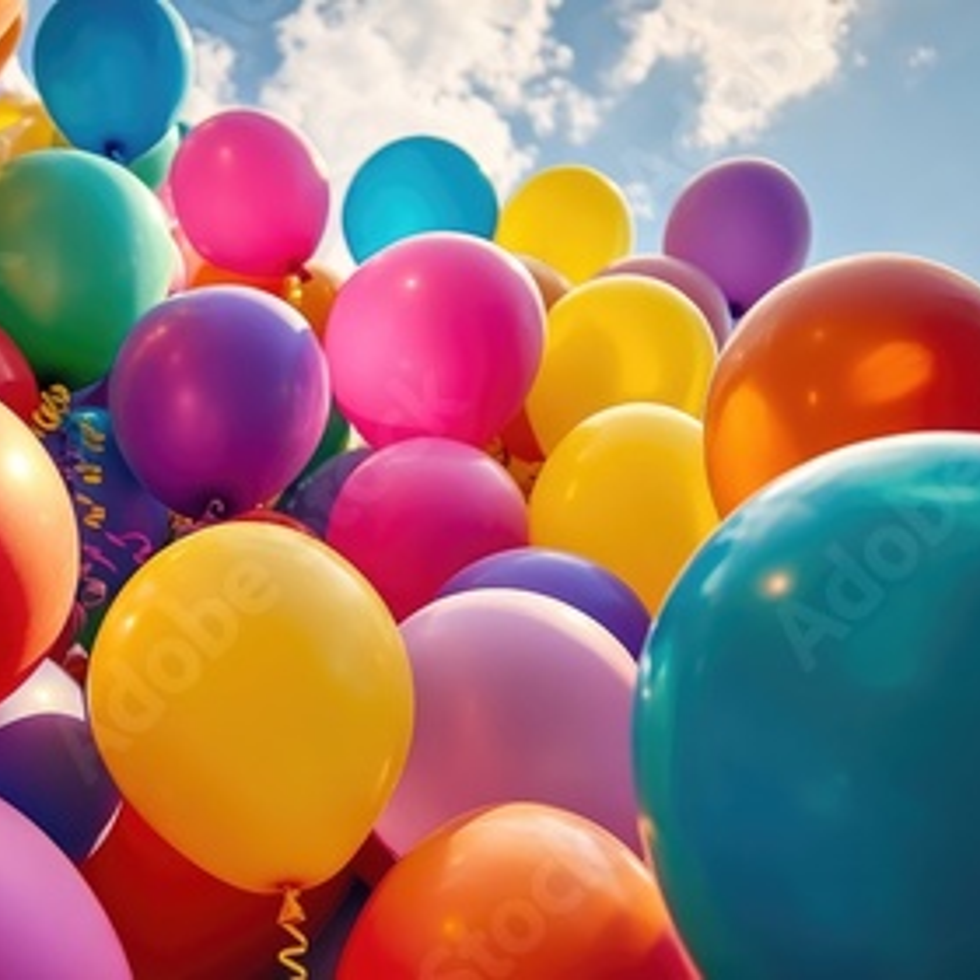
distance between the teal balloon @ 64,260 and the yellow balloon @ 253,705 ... 32.9 in
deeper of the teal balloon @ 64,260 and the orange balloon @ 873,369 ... The teal balloon
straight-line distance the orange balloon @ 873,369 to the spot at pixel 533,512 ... 24.3 in
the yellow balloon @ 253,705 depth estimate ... 41.8 in
